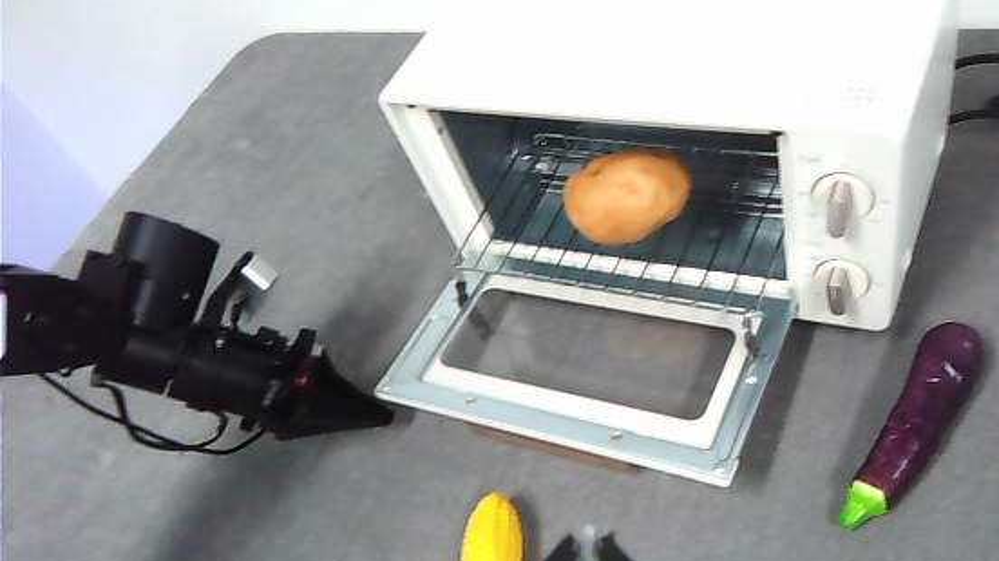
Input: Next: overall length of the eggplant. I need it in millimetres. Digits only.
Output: 152
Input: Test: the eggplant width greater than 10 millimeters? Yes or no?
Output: yes
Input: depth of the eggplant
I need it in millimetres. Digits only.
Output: 543
